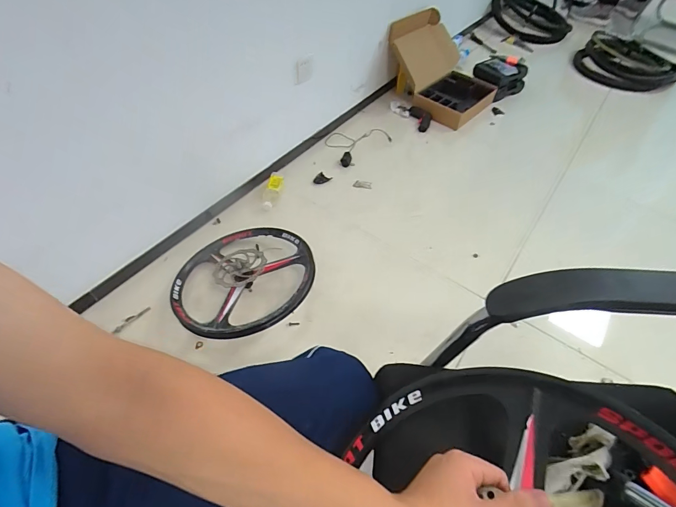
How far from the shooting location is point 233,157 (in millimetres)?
1227

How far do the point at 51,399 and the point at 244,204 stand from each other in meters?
1.162

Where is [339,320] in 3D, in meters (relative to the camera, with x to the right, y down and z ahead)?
(0.006, 0.213, 1.182)

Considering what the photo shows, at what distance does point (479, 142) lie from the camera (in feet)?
5.652

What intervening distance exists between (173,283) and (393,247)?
2.357 ft

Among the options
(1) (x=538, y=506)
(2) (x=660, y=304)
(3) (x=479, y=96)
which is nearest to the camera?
(1) (x=538, y=506)

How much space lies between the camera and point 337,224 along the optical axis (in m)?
1.338

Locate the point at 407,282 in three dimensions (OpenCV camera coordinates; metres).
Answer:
(0.234, 0.098, 1.256)

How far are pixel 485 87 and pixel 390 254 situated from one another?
3.385 ft

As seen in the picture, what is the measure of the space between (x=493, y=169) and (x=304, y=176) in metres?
0.788

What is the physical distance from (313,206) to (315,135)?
0.407 m

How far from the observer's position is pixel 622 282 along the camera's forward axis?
37.9 cm

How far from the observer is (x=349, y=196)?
4.768 ft

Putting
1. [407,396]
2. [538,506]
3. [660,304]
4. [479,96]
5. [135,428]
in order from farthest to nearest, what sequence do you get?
[479,96] → [407,396] → [660,304] → [538,506] → [135,428]

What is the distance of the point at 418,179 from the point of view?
1.620 metres

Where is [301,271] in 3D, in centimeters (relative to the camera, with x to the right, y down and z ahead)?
(-11.5, 5.7, 118.6)

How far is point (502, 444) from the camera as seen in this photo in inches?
16.03

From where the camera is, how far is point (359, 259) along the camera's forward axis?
4.209 ft

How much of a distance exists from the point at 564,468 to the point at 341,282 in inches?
35.61

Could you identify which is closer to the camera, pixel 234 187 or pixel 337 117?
pixel 234 187

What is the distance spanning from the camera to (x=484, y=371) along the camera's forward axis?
45.0 cm

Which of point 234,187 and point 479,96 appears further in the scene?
point 479,96

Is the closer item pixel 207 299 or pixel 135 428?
pixel 135 428
